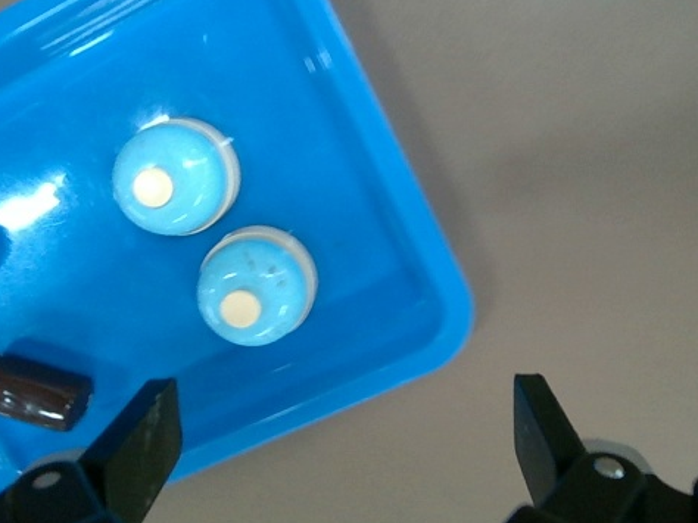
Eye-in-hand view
Camera frame vertical offset sign from the gripper axis for the tray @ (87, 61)	Up
the tray depth along approach from the fingertips	16.1 centimeters
the tray horizontal side vs hand	Left
